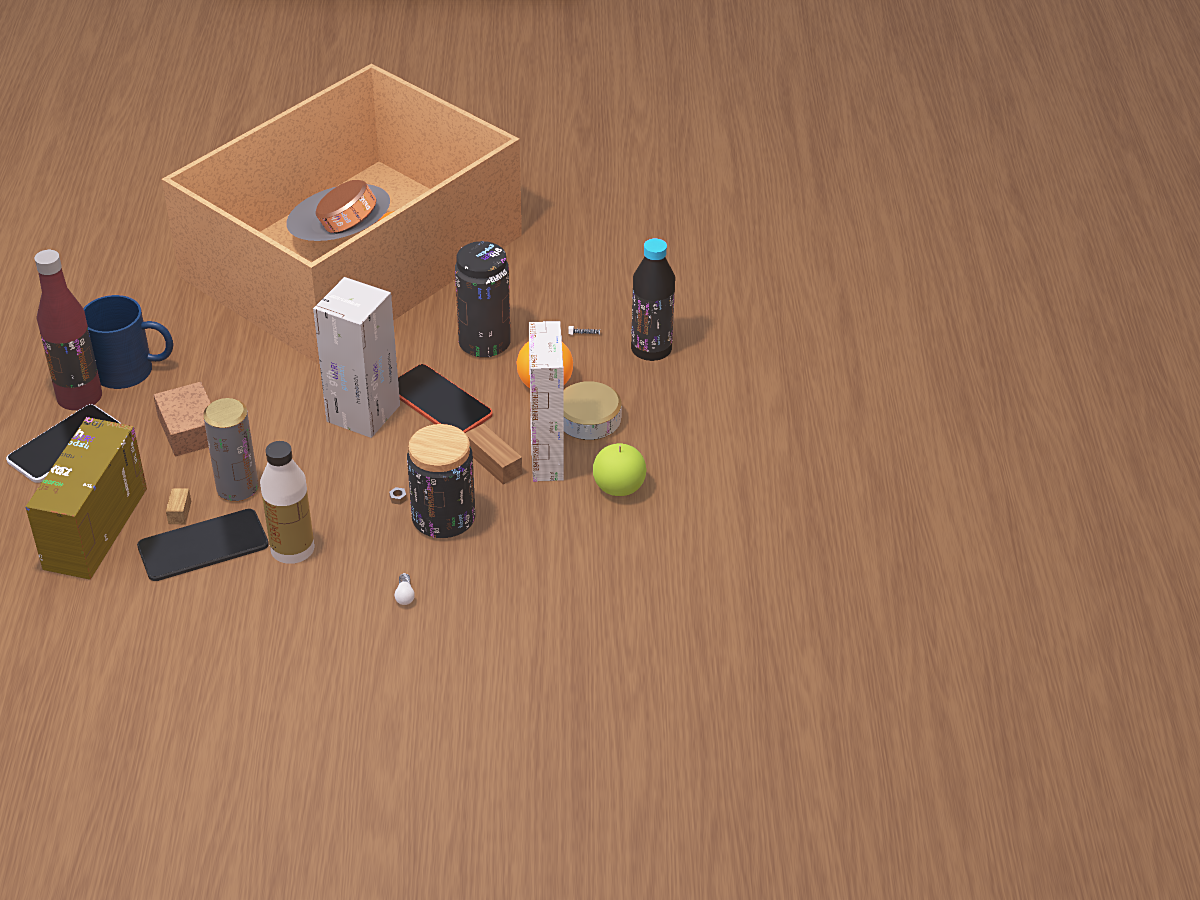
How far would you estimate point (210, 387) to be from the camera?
2.539m

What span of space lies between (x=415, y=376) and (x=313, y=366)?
14.4cm

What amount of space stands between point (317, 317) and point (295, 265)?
0.469 feet

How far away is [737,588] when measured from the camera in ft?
7.483

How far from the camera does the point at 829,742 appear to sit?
2.111m

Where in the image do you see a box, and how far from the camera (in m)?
(183, 417), 2.435 m

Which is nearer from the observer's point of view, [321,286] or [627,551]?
[627,551]

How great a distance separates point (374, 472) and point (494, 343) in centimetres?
27.1

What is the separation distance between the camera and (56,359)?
244.3 centimetres

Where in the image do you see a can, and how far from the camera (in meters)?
[231,449], 2.314 meters

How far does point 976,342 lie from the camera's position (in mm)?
2626

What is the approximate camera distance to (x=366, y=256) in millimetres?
2534

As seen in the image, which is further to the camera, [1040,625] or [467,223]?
[467,223]

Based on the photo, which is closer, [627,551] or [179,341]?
[627,551]

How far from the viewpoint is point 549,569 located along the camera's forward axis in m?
2.300

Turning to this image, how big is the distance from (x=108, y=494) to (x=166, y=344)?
310mm

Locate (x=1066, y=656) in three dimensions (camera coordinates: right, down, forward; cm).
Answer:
(54.5, 24.1, 220.8)

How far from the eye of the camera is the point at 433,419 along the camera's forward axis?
2.486 meters

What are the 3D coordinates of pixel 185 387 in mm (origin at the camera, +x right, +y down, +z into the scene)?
(-543, -82, 2478)
